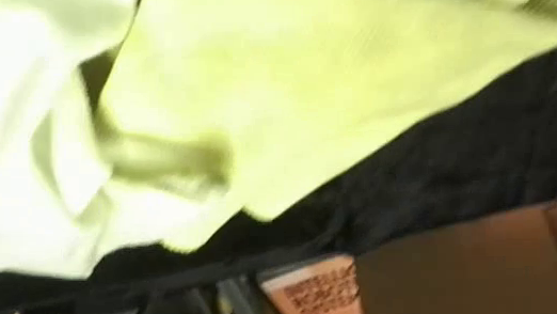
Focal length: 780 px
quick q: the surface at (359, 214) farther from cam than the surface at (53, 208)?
yep
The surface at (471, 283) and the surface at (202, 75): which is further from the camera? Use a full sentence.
Depth comparison of the surface at (471, 283) and the surface at (202, 75): the farther is the surface at (471, 283).
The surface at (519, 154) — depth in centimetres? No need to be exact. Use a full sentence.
The z-distance from the camera to the surface at (519, 154) is 41cm.
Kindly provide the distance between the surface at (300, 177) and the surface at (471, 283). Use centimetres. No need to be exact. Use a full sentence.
The surface at (300, 177) and the surface at (471, 283) are 55cm apart.
